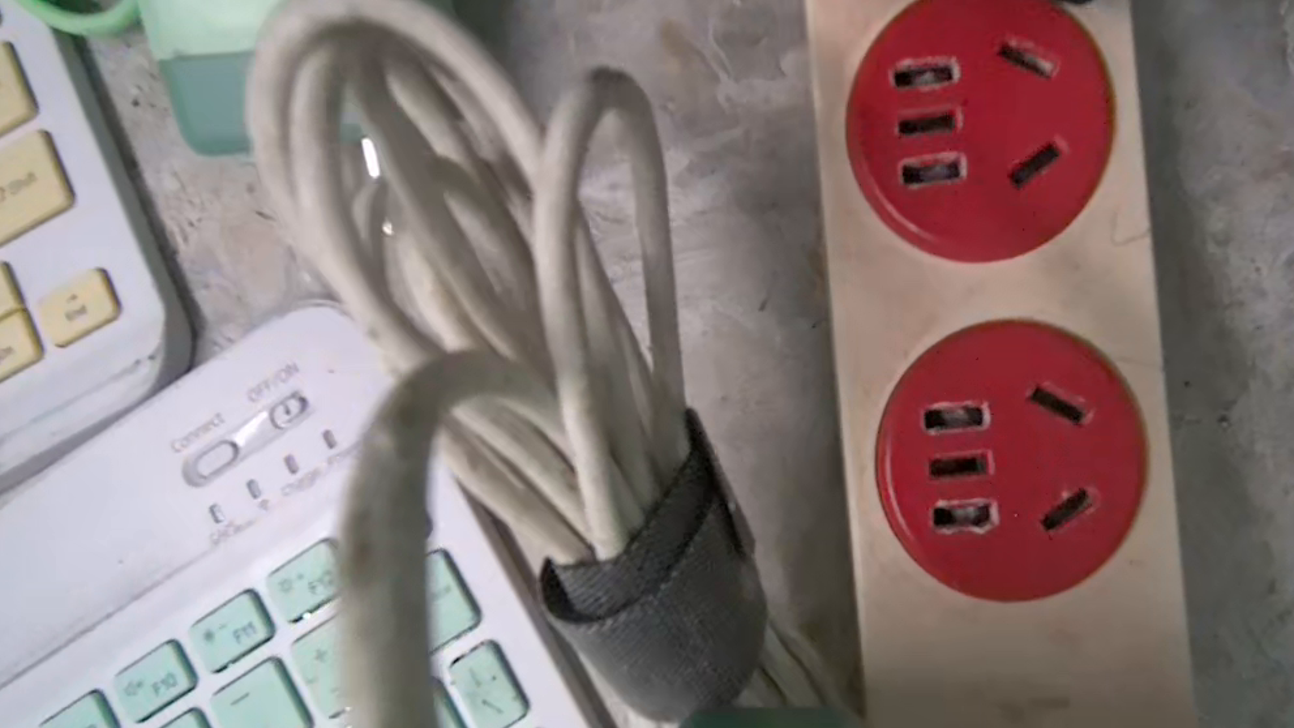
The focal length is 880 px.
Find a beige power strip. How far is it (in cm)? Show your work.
Location: (1027, 703)
Opposite edges: (839, 393), (1163, 364)
Apparent size = √((1163 - 839)² + (393 - 364)²) = 325 px
True size ≈ 4.6 cm
Distance = focal length × true size / apparent size = 880 × 4.6 / 325 = 12.5 cm
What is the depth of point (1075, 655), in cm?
12.3
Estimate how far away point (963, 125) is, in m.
0.124
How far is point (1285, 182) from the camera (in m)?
0.151
